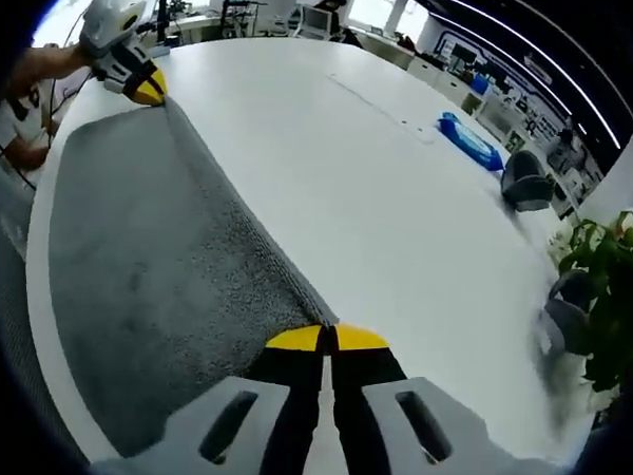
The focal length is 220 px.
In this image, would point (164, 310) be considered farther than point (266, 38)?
No

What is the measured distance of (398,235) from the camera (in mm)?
192

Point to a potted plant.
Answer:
(610, 297)

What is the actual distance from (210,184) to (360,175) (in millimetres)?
147

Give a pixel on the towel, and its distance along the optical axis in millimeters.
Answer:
(152, 255), 109 millimeters

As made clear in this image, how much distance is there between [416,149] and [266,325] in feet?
1.019

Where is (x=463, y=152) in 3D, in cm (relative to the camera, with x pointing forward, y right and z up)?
(36.0, 30.2, 17.1)

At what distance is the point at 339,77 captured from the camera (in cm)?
39.6

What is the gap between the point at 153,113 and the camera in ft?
0.635

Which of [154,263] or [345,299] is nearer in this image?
[154,263]

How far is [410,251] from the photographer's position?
0.187 m

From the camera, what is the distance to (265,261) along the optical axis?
12.8 centimetres

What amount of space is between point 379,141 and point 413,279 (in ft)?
0.629

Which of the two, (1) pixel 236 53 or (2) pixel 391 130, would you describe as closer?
(2) pixel 391 130

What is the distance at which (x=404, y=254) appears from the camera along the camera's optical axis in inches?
7.19

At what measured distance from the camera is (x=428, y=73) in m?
1.765

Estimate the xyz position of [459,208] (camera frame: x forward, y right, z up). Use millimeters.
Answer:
(245, 185, 36)

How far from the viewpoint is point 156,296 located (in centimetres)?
9.9

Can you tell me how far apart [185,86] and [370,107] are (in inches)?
12.94
